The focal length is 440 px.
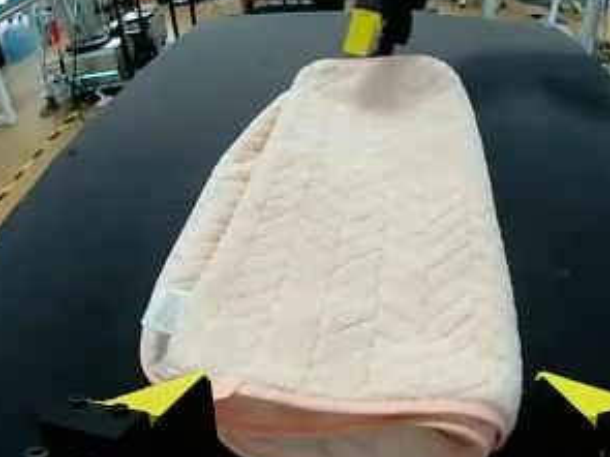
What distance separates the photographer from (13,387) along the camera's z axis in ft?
0.71

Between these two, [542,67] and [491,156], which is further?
[542,67]

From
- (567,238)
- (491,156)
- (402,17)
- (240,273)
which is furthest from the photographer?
(402,17)

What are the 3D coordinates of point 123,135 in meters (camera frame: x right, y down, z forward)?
(-0.194, -0.095, 0.427)

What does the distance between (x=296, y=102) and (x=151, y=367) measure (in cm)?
23.2

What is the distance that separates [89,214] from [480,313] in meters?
0.30

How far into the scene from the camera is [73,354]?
23.5 centimetres

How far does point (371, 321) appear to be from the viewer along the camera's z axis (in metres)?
0.19

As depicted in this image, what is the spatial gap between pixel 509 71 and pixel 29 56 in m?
4.18

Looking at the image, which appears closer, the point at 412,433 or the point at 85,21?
the point at 412,433

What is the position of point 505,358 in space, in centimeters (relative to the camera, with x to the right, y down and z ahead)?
(8.3, 5.6, 16.5)

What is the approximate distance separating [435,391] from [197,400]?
0.308 feet

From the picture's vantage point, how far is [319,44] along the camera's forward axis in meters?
0.57

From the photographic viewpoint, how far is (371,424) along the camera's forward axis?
0.16 meters

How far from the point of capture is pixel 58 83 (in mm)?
2254

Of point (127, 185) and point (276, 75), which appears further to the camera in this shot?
point (276, 75)

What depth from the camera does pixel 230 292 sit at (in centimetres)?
21.0

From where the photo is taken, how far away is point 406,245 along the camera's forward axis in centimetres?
22.3

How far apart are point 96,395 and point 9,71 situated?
416.4 cm

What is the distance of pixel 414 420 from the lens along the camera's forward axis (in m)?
0.15

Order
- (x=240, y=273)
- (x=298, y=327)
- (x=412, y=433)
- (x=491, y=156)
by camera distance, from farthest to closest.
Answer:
(x=491, y=156)
(x=240, y=273)
(x=298, y=327)
(x=412, y=433)

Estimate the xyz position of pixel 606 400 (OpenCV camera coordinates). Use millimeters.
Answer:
(67, 40, 76)
